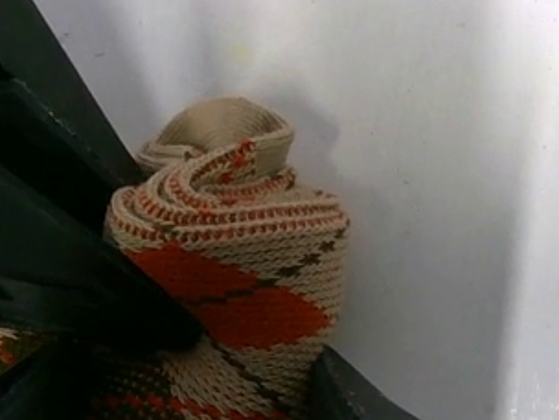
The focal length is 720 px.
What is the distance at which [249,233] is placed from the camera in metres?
0.12

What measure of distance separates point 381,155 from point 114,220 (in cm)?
6.3

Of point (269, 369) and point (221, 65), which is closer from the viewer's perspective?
point (269, 369)

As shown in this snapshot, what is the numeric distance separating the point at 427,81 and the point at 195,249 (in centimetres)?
6.7

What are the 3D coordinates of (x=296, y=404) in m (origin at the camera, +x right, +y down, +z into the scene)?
(0.003, 0.037, 0.135)

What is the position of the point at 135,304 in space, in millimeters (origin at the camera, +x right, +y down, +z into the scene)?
(-24, 16, 120)

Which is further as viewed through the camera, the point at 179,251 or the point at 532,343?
the point at 532,343

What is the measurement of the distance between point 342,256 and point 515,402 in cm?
4.6

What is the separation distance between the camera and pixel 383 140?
157 mm

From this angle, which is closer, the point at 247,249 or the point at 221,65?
the point at 247,249

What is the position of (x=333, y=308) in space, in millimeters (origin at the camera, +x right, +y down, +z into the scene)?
(10, 19, 137)

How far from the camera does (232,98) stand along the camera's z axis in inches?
5.60

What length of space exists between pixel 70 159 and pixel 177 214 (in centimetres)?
2.3

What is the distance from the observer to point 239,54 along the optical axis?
0.553ft

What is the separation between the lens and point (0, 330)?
0.14m

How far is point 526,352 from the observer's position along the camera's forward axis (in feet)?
0.47

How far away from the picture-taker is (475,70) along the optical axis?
153mm

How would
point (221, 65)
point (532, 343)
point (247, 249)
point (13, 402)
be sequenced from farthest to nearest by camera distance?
point (221, 65), point (532, 343), point (247, 249), point (13, 402)

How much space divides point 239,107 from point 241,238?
3.3 cm

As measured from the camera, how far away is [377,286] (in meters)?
0.15

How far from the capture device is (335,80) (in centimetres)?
16.1

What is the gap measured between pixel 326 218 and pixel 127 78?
2.84 inches

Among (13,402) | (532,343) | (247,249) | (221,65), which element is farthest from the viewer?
(221,65)
